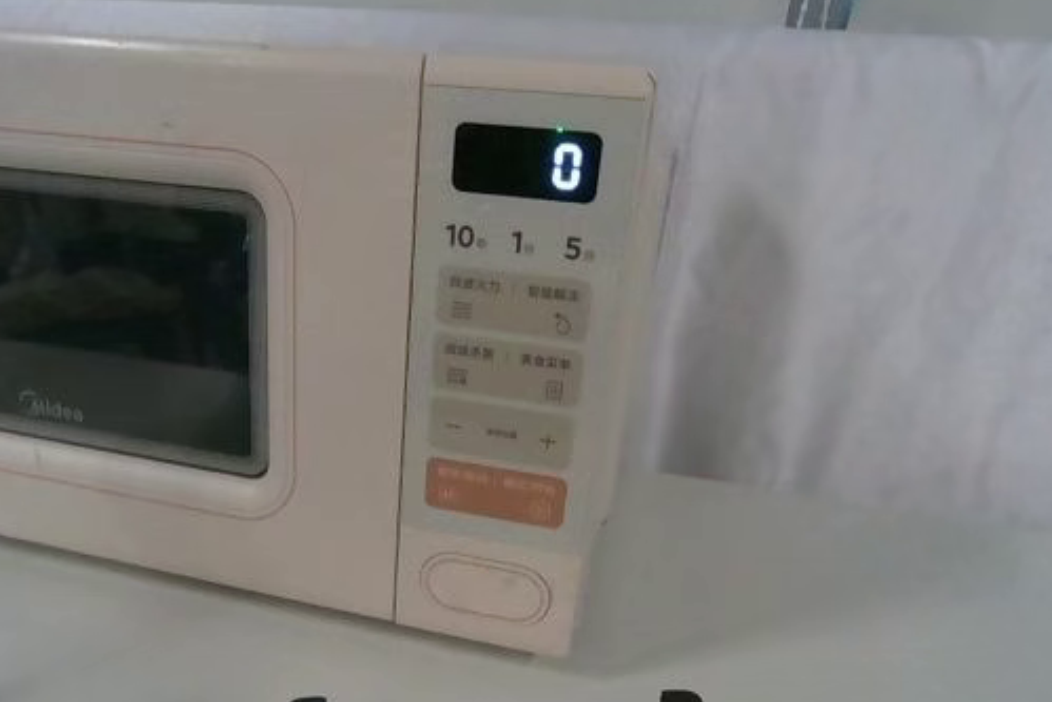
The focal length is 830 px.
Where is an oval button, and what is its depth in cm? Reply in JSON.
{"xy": [492, 585], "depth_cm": 35.8}
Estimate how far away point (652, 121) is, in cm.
28.2
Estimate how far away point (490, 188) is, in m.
0.299
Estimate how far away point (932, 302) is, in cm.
59.2
